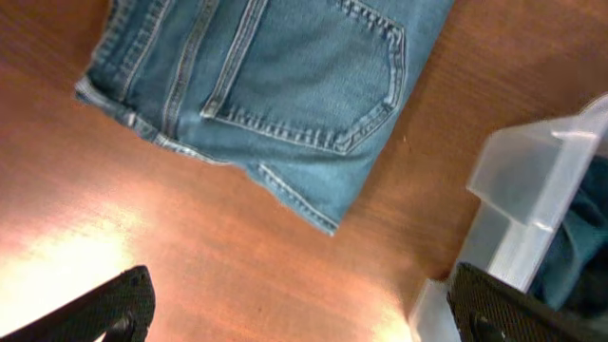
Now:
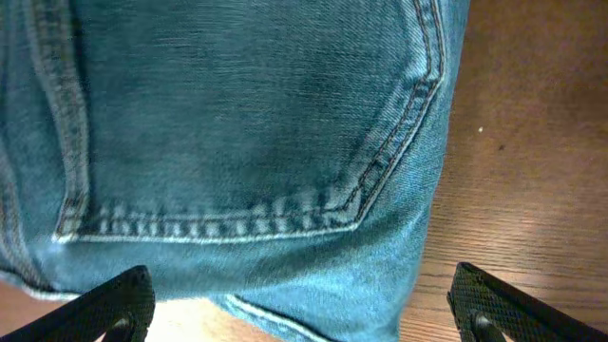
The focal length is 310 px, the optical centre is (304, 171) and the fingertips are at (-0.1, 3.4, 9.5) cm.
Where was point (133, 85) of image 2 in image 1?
[271, 59]
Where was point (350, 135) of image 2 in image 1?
[354, 115]
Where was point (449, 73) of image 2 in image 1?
[399, 107]
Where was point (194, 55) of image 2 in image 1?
[305, 58]
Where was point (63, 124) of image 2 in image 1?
[228, 63]
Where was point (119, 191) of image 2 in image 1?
[244, 103]
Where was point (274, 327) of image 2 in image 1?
[286, 193]
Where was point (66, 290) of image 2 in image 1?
[187, 142]
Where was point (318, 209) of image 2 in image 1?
[332, 141]
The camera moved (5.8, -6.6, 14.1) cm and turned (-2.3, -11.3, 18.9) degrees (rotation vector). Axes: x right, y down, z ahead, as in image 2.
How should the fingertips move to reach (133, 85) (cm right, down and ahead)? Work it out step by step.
Same point in image 1: (271, 59)
Lens distortion: small
Without the rotation = (271, 59) rotated by (2.3, 11.3, -18.9) degrees = (295, 53)
Parallax in x = 295 - 133 = 162 px
Pixels from centre = 295 - 304 = -9 px
Depth = (focal length * move right - pixels from centre * move ahead) / parallax = (310 * 5.8 - (-9) * 14.1) / 162 = (1798 - (-126.9)) / 162 = 1924.9 / 162 = 11.9 cm
Right of the camera = (x - centre x) * depth / focal length = (133 - 304) * 11.9 / 310 = -6.6 cm
Down from the camera = (y - centre y) * depth / focal length = (85 - 171) * 11.9 / 310 = -3.3 cm
Offset = (right, down, depth) - fingertips = (-6.6, -3.3, 11.9) - (-0.1, 3.4, 9.5) = (-6.5, -6.7, 2.4) cm
Between the fingers? no
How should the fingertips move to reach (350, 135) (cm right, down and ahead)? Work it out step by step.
Same point in image 1: (354, 115)
Lens distortion: small
Without the rotation = (354, 115) rotated by (2.3, 11.3, -18.9) degrees = (395, 75)
Parallax in y = 75 - 135 = -60 px
Pixels from centre = 75 - 171 = -96 px
Depth = (focal length * move down - pixels from centre * move ahead) / parallax = (310 * (-6.6) - (-96) * 14.1) / (-60) = (-2046 - (-1353.6)) / (-60) = -692.4 / (-60) = 11.5 cm
Right of the camera = (x - centre x) * depth / focal length = (350 - 304) * 11.5 / 310 = 1.7 cm
Down from the camera = (y - centre y) * depth / focal length = (135 - 171) * 11.5 / 310 = -1.3 cm
Offset = (right, down, depth) - fingertips = (1.7, -1.3, 11.5) - (-0.1, 3.4, 9.5) = (1.8, -4.7, 2.0) cm
Between the fingers? no
